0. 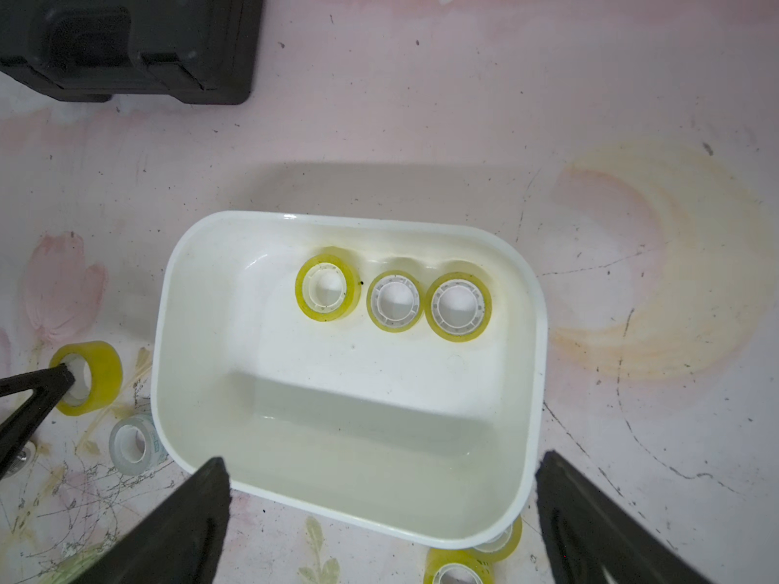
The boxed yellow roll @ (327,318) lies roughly 16 centimeters from the fingertips.
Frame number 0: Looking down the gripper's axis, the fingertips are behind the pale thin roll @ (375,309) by 15 centimeters.
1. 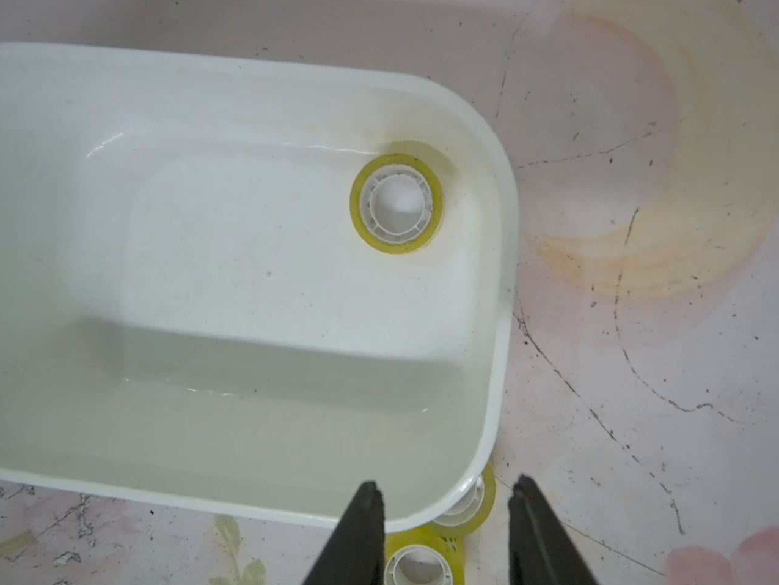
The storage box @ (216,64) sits 16 centimeters from the camera.
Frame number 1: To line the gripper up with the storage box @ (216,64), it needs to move 9 centimeters left.
